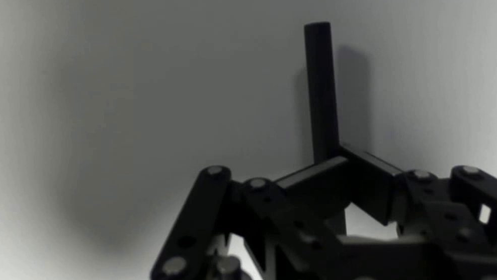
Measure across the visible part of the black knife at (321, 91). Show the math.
Physical span: about 1.2 cm
Edge pixels: (308, 93), (335, 91)
Apparent span = sqrt((335 - 308)^2 + (93 - 91)^2) = 27 px
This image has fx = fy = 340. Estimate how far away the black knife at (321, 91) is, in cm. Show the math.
Depth = focal length * physical span / apparent span = 340 * 1.2 / 27 = 15.1 cm
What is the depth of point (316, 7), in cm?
15.6
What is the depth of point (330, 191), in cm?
14.1
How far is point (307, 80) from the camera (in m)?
0.160
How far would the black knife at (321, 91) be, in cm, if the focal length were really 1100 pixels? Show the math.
Depth = focal length * physical span / apparent span = 1100 * 1.2 / 27 = 48.9 cm
